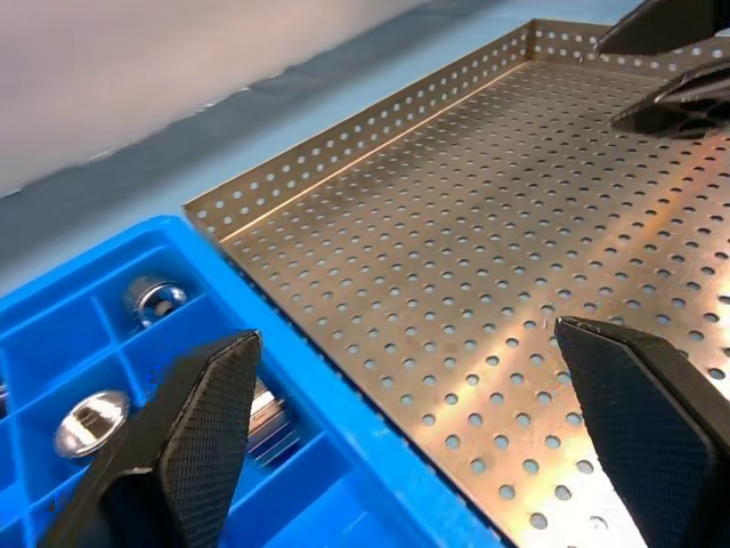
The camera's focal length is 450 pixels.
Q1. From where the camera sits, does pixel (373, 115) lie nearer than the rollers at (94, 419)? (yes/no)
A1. no

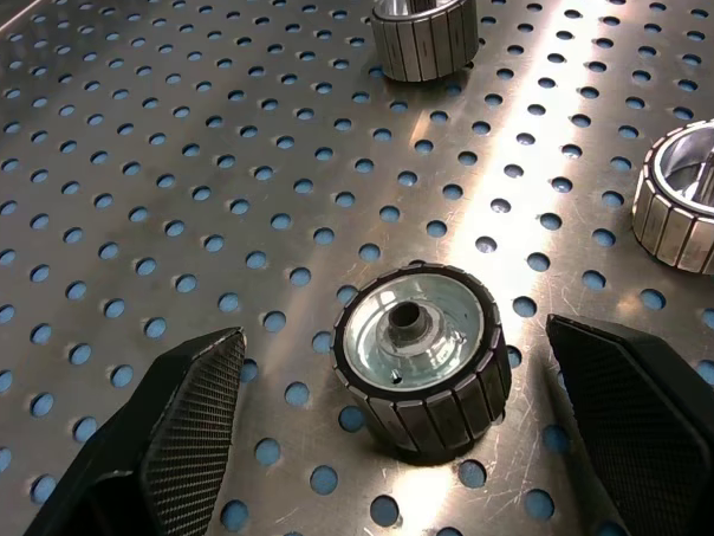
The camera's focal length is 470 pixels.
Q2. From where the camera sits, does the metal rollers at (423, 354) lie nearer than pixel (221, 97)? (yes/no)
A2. yes

